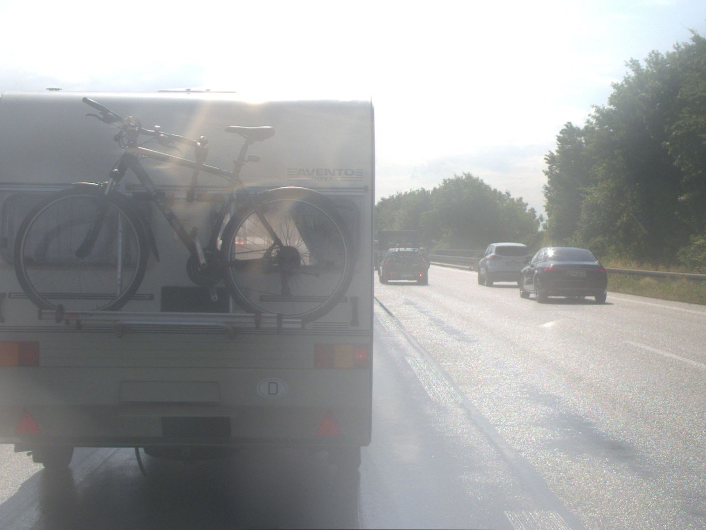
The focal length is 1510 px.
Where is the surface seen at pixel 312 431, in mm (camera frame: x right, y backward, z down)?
(-219, -8190, 897)

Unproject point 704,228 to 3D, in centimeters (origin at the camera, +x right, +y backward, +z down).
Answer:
(1438, -6181, -150)

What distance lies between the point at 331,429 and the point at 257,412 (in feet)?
1.33

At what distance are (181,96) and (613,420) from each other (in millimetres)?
5775

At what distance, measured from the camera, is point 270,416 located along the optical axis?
8.08 metres

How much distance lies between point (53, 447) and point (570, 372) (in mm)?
10900

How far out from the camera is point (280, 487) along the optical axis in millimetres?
8103

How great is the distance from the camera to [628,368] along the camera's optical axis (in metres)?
19.0

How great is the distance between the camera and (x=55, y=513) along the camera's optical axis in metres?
8.14

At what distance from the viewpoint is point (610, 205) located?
77153 millimetres

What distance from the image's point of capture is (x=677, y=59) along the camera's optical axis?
65484 millimetres

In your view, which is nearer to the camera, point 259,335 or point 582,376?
point 259,335

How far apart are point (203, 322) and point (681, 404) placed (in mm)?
7922

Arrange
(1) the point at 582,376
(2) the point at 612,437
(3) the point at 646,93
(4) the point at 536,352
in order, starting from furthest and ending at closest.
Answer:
(3) the point at 646,93, (4) the point at 536,352, (1) the point at 582,376, (2) the point at 612,437

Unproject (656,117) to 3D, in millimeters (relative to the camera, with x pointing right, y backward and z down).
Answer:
(12784, -63622, -6178)

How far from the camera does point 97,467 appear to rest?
319 inches

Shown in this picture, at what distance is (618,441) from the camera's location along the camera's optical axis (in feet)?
38.9

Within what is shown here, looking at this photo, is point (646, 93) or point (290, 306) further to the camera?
point (646, 93)

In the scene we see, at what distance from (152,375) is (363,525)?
4.51 ft

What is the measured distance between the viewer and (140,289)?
7.85 m

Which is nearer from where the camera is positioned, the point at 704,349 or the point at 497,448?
the point at 497,448

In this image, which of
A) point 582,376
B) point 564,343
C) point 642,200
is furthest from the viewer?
point 642,200

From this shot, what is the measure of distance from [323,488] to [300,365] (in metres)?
0.67
